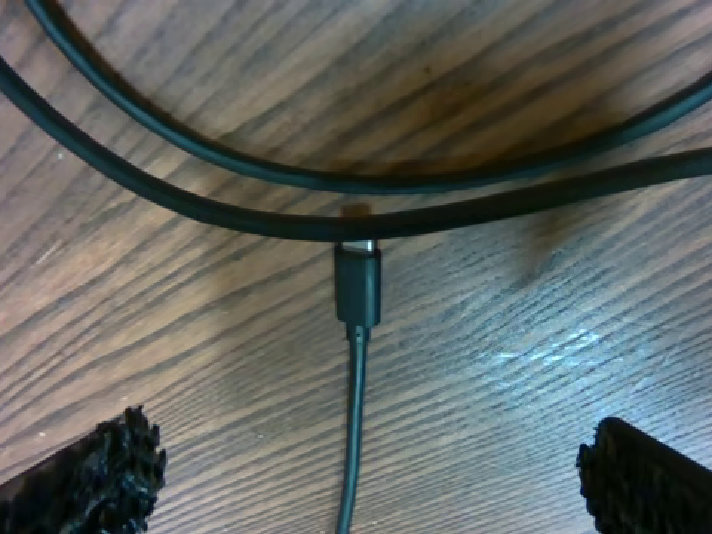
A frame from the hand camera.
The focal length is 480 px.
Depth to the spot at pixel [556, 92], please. 10.1 cm
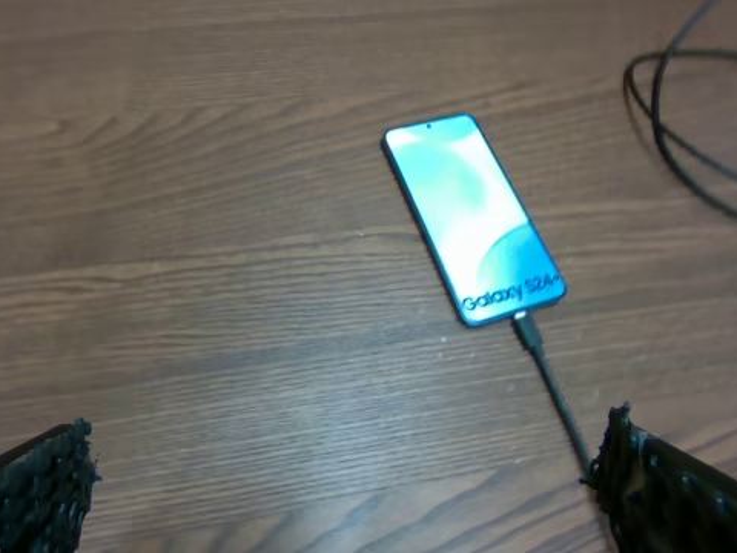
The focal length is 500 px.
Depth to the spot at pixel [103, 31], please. 38.3 cm
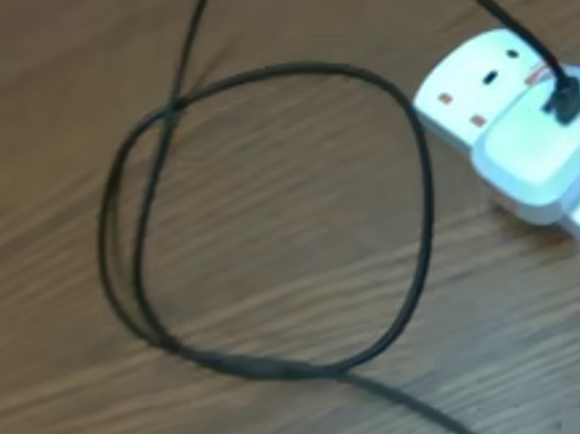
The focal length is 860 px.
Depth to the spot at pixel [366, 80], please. 49.3 cm
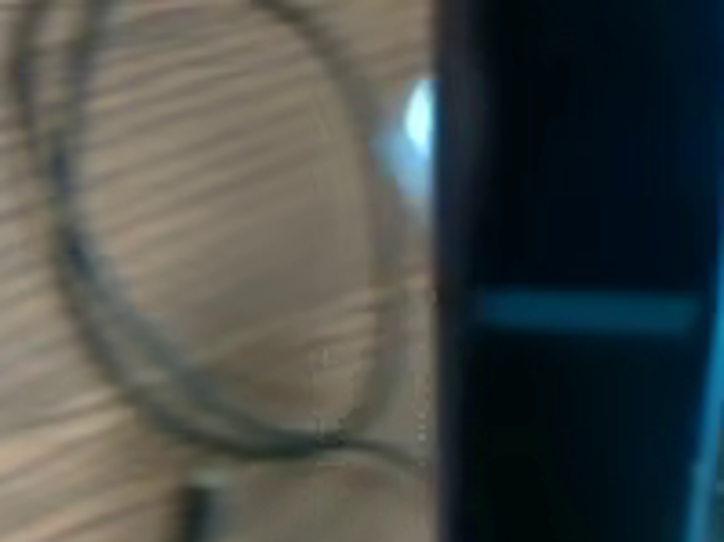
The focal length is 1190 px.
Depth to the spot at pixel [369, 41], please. 53.6 cm
